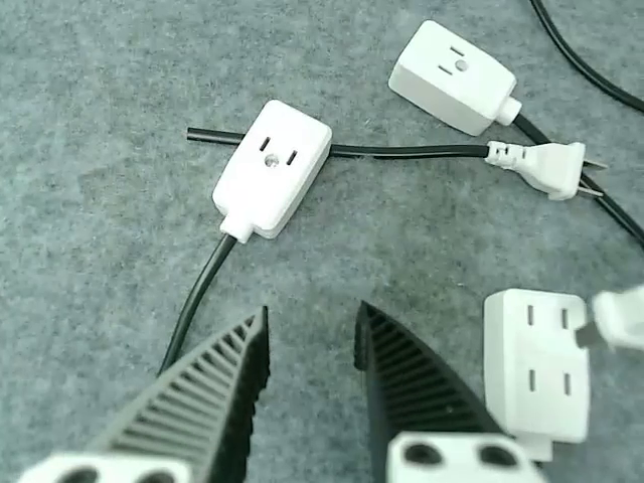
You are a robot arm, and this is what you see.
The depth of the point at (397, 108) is 18.2 cm.
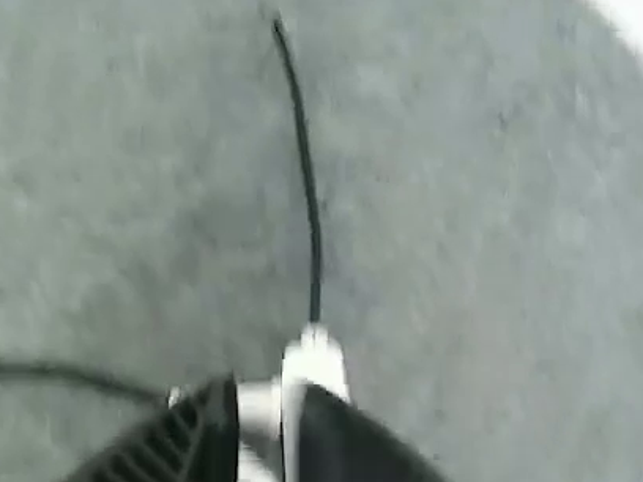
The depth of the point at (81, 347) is 24.0 cm.
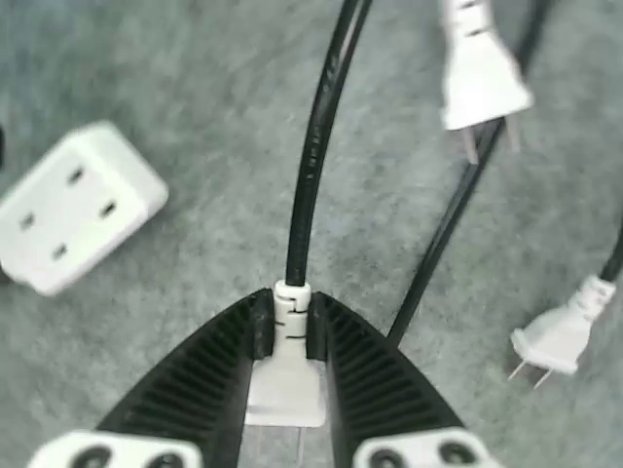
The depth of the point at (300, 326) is 12.6 cm.
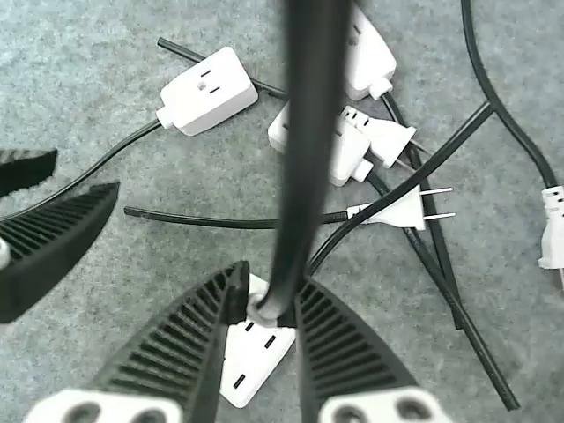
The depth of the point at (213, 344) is 9.5 cm.
